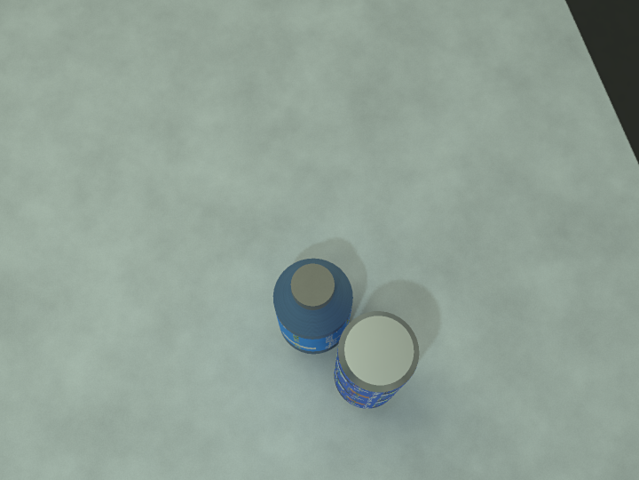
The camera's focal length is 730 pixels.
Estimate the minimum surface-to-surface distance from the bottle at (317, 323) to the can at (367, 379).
0.008 m.
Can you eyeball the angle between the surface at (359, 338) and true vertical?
90 deg.
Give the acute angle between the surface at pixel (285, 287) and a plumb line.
35 deg.
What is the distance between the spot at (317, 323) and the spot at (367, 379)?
0.068 m.
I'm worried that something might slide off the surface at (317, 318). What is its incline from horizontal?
55 deg.
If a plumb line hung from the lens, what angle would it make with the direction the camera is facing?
18 deg.
